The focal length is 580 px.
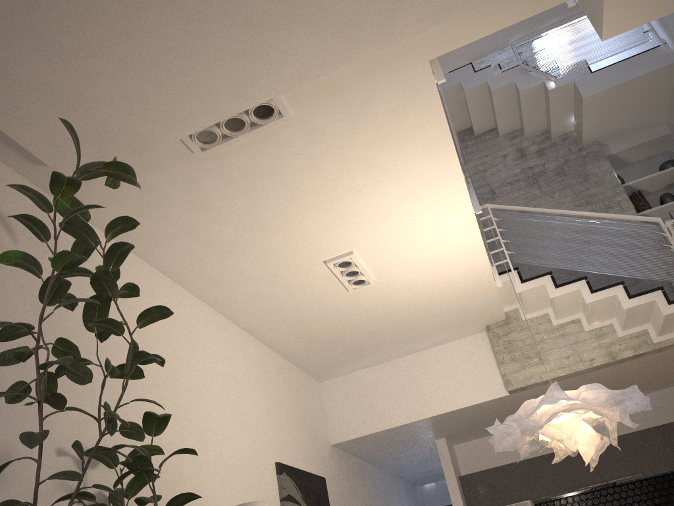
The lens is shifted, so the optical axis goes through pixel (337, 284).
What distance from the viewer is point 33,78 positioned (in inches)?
112

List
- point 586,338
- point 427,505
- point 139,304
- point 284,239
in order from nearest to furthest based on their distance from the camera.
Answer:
point 139,304, point 284,239, point 586,338, point 427,505

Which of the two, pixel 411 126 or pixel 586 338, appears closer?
pixel 411 126

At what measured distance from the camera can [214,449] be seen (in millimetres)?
4595

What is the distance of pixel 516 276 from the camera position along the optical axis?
616cm

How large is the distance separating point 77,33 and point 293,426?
4.56 meters

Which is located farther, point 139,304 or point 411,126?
point 139,304

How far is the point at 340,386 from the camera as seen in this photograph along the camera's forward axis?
294 inches

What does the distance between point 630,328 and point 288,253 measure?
394cm

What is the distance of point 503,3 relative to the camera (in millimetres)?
3100

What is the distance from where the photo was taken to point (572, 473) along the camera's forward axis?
24.6 feet

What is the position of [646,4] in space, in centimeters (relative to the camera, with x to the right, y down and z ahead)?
(187, -169, 352)

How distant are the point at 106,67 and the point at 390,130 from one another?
1.74 m

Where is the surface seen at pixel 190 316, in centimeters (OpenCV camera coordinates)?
(-124, 27, 494)

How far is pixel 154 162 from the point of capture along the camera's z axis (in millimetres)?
3642

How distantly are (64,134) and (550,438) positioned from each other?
11.3 ft

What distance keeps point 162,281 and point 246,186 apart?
1.23m

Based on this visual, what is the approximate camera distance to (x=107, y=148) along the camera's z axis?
331cm

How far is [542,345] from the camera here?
21.7 feet

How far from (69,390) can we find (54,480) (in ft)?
1.70

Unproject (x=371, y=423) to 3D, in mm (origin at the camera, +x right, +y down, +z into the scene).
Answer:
(423, 1697, 7129)

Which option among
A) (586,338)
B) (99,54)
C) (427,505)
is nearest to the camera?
(99,54)
